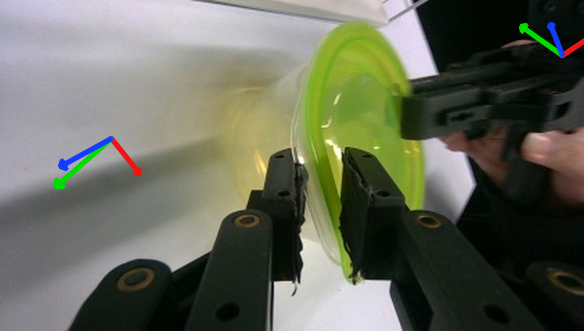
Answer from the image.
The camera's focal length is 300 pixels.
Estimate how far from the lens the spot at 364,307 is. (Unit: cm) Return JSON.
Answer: {"result_cm": 19.8}
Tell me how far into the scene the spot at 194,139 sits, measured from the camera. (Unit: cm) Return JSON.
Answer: {"result_cm": 13.7}
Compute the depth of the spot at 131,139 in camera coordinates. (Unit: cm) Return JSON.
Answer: {"result_cm": 11.6}
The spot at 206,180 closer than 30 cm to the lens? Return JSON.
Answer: {"result": true}
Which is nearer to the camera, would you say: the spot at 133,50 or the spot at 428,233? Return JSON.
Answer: {"result": "spot at 428,233"}
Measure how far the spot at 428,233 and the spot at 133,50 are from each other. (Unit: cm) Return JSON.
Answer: {"result_cm": 13.0}
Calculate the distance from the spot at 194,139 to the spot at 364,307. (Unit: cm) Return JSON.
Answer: {"result_cm": 15.3}
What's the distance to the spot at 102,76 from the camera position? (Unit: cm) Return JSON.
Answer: {"result_cm": 11.3}
